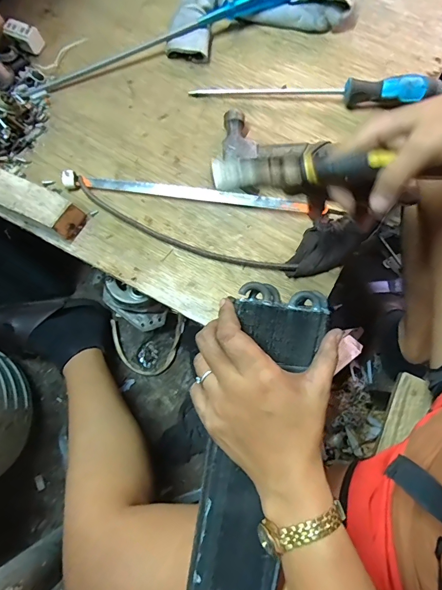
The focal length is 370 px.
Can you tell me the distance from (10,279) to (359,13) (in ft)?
2.288

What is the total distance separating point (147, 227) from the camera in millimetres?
441

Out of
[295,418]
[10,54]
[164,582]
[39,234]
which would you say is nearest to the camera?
[295,418]

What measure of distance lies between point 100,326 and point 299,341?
534mm

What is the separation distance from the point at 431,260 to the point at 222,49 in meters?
0.387

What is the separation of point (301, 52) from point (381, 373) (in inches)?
22.02

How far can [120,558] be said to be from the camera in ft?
1.233

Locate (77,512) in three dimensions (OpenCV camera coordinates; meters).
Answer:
(-0.160, 0.244, 0.417)

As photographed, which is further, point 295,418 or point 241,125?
point 241,125

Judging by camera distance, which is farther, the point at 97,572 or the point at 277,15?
the point at 277,15

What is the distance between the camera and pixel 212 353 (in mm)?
272

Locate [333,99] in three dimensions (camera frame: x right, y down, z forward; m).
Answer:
(0.143, -0.248, 0.464)

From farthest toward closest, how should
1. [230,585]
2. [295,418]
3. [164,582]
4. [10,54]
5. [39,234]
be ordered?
[10,54] → [39,234] → [164,582] → [230,585] → [295,418]

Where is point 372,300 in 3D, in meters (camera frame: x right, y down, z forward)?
(0.283, 0.011, 0.675)

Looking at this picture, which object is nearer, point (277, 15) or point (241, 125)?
point (241, 125)

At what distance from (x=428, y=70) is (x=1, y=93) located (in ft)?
1.757

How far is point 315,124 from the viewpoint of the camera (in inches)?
18.20

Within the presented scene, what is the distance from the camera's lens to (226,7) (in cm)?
47.4

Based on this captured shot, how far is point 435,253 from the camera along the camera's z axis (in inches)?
15.90

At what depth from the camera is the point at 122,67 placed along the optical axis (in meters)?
0.500

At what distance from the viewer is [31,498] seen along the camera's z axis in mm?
673

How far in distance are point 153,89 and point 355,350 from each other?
1.721 ft

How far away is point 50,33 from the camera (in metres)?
0.525
